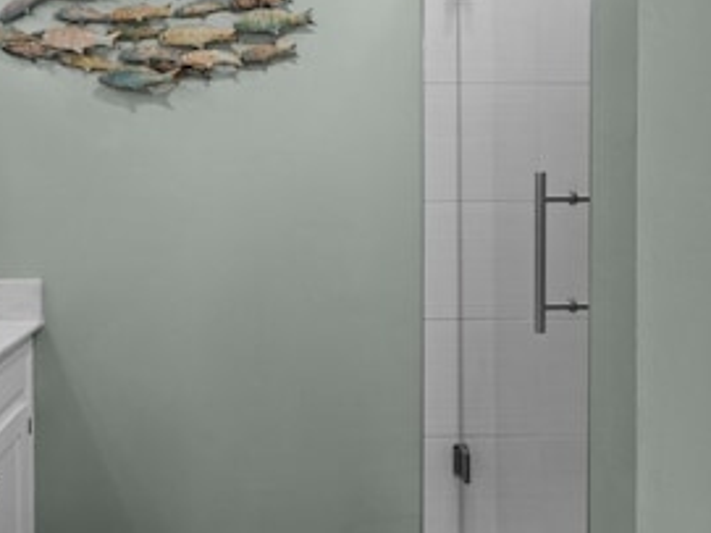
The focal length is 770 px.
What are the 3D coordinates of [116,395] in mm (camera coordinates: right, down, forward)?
(-715, 378, 2265)

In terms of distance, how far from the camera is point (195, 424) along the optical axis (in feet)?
7.60

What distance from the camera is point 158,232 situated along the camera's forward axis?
7.33 ft

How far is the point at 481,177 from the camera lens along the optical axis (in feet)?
6.93

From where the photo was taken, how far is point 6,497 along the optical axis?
199cm

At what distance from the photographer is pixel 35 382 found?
2.22m

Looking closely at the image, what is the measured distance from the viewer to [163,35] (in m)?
2.15

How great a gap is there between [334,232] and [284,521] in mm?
873

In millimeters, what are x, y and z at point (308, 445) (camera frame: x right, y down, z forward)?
(-154, 524, 2369)

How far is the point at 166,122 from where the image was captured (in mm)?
2193

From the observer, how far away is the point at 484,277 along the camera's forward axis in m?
2.23

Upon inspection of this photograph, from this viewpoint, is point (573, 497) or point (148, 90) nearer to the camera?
point (573, 497)

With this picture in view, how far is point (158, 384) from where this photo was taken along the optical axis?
228cm

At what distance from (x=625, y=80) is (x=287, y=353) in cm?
140

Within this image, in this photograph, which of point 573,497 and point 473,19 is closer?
point 573,497

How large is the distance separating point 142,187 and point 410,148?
80cm

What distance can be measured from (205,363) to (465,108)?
106 cm

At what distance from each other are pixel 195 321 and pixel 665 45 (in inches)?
60.3

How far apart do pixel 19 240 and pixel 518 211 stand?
1393 millimetres

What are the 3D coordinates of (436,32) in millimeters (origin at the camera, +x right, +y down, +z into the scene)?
(231, -691, 2271)

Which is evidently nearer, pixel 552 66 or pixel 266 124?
pixel 552 66
